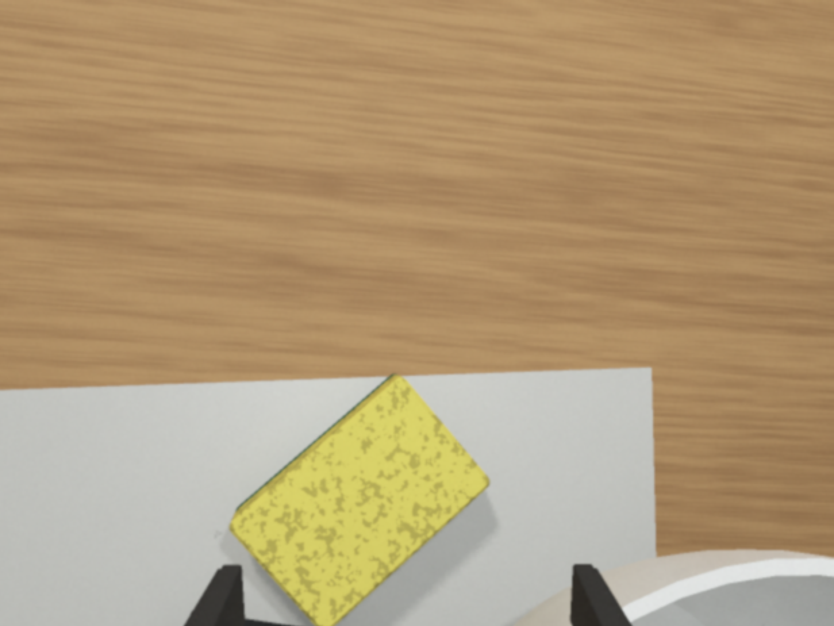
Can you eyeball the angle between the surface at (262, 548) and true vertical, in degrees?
89°
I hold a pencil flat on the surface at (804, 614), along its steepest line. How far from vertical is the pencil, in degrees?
27°
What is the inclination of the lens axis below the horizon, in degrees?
81°
